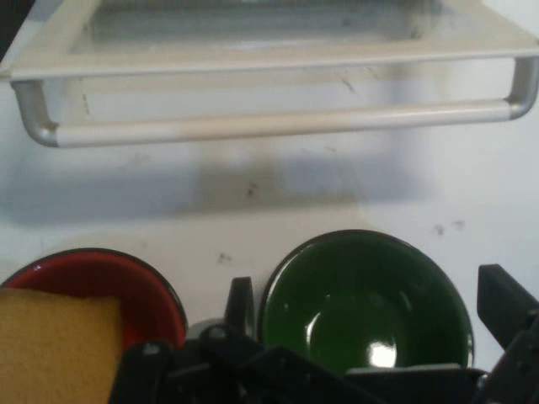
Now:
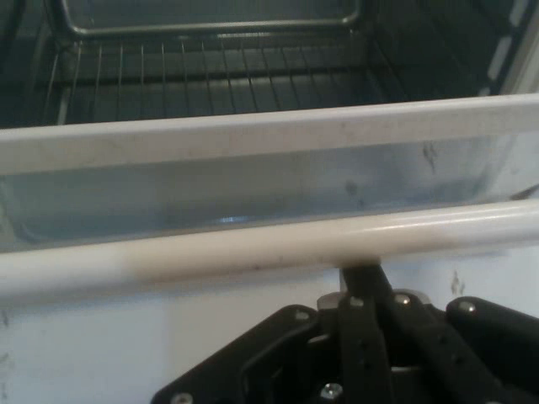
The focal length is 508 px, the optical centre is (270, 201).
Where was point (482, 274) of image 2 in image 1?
[440, 26]
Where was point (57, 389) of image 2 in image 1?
[118, 80]
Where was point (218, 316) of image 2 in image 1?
[232, 45]
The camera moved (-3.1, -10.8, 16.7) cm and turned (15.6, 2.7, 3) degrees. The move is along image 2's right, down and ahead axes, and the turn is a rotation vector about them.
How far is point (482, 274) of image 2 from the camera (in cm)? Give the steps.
Same point in image 1: (440, 26)
Lens distortion: small
Corrected for the turn = (440, 26) rotated by (-15.6, -2.7, -3) degrees = (400, 165)
Disparity in y = 165 − 274 = -109 px
Pixels from centre = 165 − 201 = -36 px
Depth = (focal length × move down − pixels from centre × move ahead) ÷ disparity = (508 × (-10.8) − (-36) × 16.7) ÷ (-109) = (-5486.4 − (-601.2)) ÷ (-109) = -4885.2 ÷ (-109) = 44.8 cm
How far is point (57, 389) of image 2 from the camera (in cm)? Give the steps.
Same point in image 1: (118, 80)
Lens distortion: small
Corrected for the turn = (118, 80) rotated by (-15.6, -2.7, -3) degrees = (93, 228)
Disparity in y = 228 − 389 = -161 px
Pixels from centre = 228 − 201 = 27 px
Depth = (focal length × move down − pixels from centre × move ahead) ÷ disparity = (508 × (-10.8) − 27 × 16.7) ÷ (-161) = (-5486.4 − 450.9) ÷ (-161) = -5937.3 ÷ (-161) = 36.9 cm
